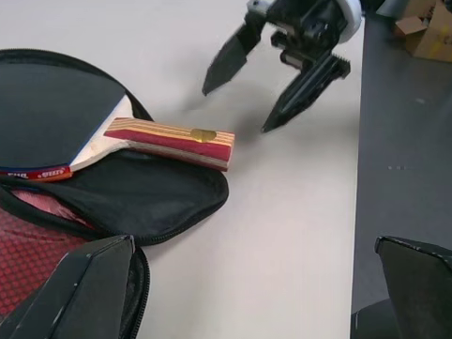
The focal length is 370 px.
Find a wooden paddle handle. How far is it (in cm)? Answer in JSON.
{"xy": [208, 148], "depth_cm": 27.4}
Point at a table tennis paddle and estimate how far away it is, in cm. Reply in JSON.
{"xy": [24, 116], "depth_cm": 29.0}
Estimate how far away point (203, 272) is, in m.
0.24
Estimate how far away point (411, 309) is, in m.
0.09
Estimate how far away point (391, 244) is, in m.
0.10
